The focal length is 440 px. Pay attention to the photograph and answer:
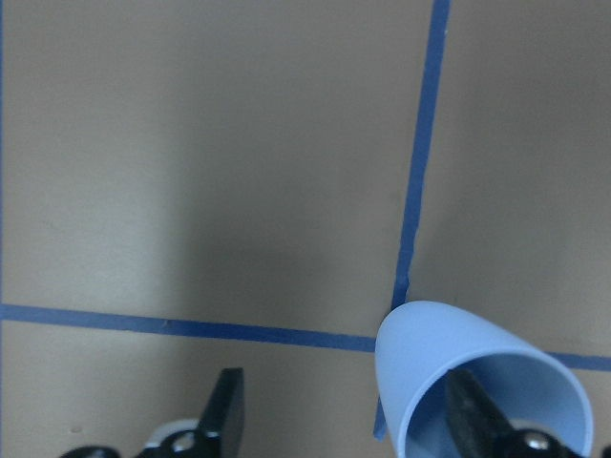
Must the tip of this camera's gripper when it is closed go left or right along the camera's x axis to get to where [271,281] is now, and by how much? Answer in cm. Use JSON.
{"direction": "left", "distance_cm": 3.6}

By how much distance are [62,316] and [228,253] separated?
0.373 ft

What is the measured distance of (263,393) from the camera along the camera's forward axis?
299 mm

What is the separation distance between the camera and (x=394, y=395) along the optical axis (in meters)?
0.21

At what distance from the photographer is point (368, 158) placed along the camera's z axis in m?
0.28

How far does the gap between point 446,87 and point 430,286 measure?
0.13 m

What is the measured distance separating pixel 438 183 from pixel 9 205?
0.882ft

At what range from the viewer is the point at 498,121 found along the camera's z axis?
0.28 m

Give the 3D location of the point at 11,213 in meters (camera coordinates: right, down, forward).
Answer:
(-0.183, -0.011, 0.273)

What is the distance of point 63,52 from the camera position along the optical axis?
0.26 metres

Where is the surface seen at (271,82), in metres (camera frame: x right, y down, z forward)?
(-0.022, -0.090, 0.269)

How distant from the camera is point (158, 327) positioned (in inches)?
11.32

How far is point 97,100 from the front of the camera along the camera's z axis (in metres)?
0.27

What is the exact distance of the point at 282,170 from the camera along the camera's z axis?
0.910 ft

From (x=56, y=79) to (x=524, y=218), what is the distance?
304 millimetres

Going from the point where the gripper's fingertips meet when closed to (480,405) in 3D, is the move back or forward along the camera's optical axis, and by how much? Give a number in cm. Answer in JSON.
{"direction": "back", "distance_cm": 3.5}

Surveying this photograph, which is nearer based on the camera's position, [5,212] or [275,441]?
[5,212]

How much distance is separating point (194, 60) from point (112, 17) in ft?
0.17

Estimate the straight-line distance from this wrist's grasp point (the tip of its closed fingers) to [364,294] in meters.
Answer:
0.14

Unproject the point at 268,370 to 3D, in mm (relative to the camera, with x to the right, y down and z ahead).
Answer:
(-26, 94, 297)

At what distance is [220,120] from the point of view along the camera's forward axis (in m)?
0.27

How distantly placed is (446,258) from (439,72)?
0.387 ft

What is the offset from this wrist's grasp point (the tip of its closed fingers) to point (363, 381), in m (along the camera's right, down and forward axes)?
(0.025, 0.045, 0.142)

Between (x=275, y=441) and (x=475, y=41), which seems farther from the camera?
(x=275, y=441)
